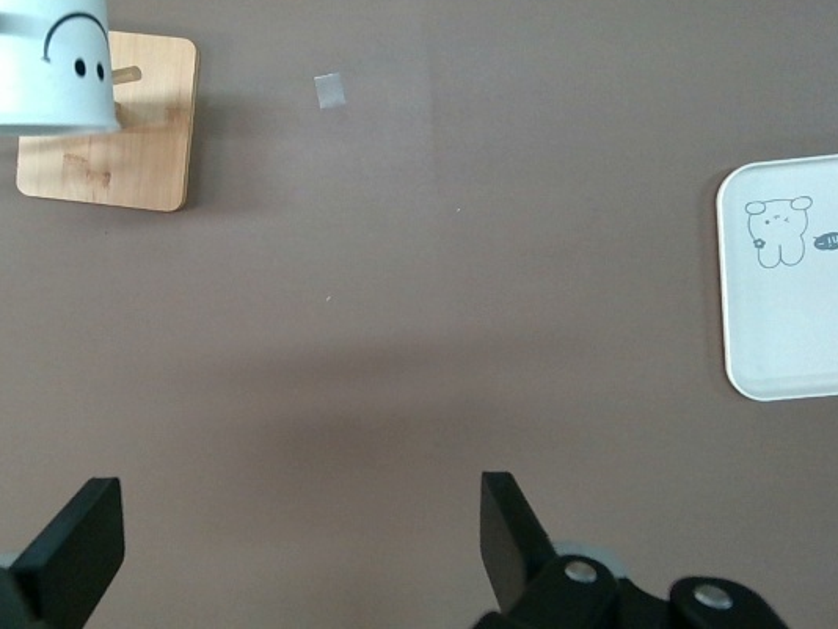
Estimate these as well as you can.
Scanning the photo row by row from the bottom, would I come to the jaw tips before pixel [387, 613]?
no
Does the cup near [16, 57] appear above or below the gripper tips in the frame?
above
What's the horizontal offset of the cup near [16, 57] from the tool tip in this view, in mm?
left by 150 millimetres
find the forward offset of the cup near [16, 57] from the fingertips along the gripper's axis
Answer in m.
0.144 metres
